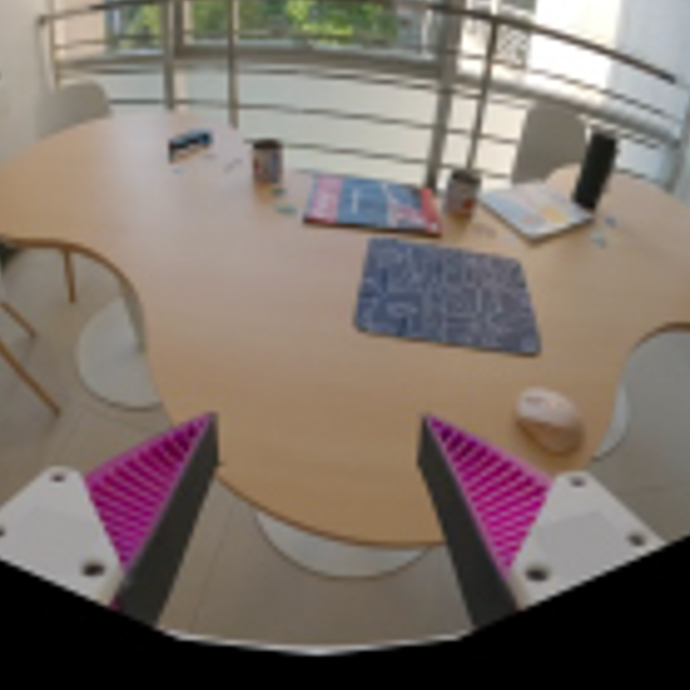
<question>Judging from the image, how far is the point at (474, 181) from the point at (131, 201) in centimeters?</question>
<answer>76.1 centimeters</answer>
<question>Locate any cup and estimate the distance from the camera (centimeters).</question>
<answer>(260, 166), 90.5 centimeters</answer>
<question>From this vantage point, how far off is the point at (22, 459) in centimeters?</question>
<answer>113.6 centimeters</answer>
